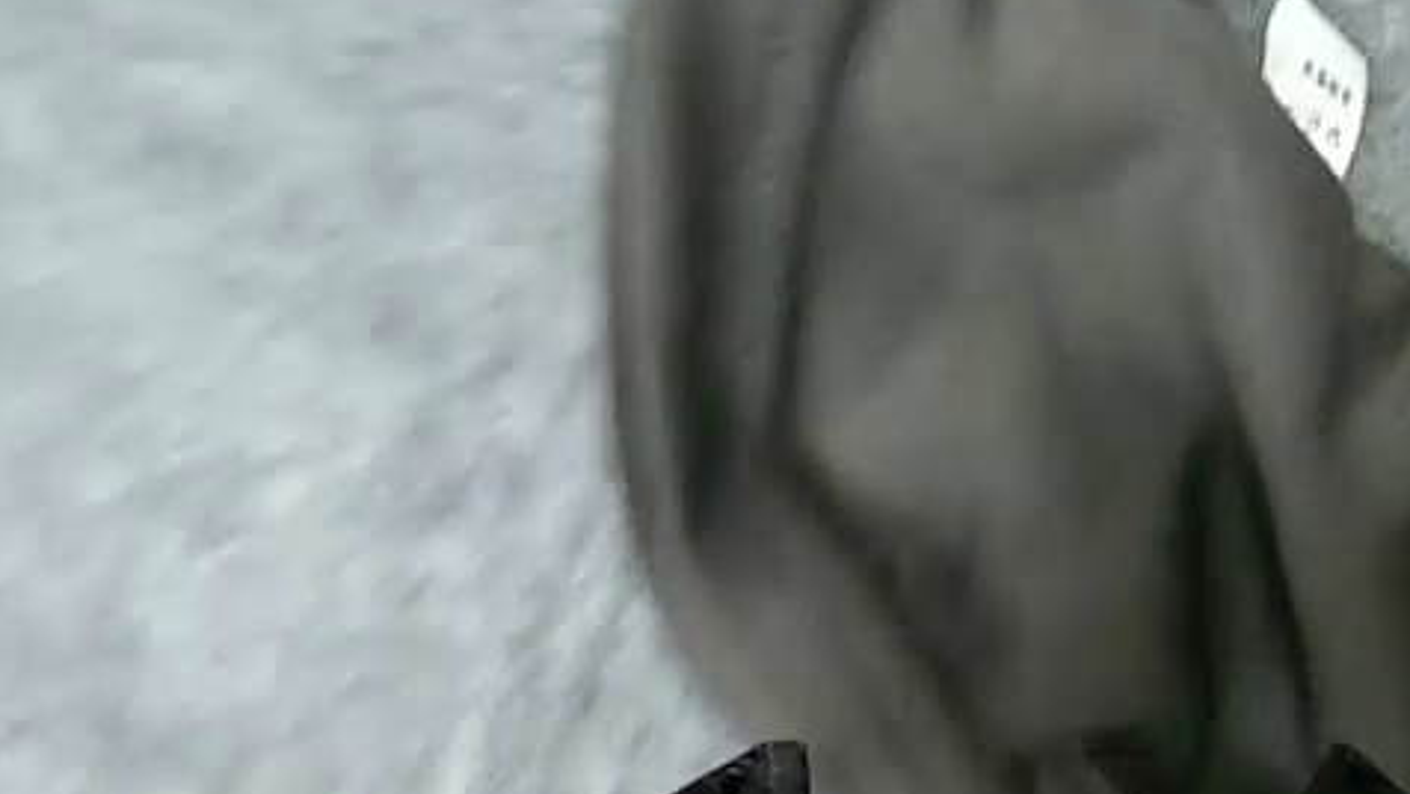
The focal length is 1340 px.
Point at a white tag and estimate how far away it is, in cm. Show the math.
Position in the image: (1313, 75)
Endpoints: (1268, 13), (1360, 129)
Span in the image = √((1360 - 1268)² + (129 - 13)²) = 148 px
Physical span ≈ 1.5 cm
Depth = focal length · physical span / span in the image = 1340 · 1.5 / 148 = 13.6 cm
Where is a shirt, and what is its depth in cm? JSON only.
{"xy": [1130, 460], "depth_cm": 13.9}
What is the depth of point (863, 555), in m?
0.14
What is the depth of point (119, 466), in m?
0.14
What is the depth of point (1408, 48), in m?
0.13
